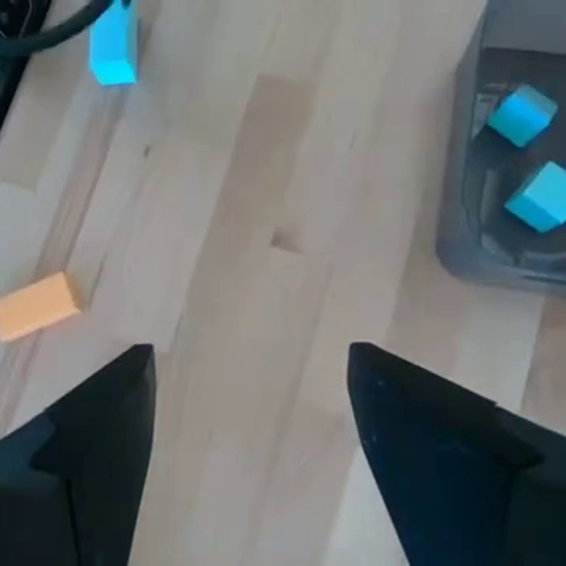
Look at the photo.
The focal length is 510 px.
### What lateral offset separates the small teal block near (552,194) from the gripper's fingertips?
right 8.3 inches

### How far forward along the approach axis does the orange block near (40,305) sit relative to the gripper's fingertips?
9.6 inches

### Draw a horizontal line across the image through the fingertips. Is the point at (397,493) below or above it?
below

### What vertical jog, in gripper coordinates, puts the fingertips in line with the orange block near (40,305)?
down 3.6 inches

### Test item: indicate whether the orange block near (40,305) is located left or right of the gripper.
left

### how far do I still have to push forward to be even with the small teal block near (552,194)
8.9 inches

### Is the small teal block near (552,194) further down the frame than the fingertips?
no

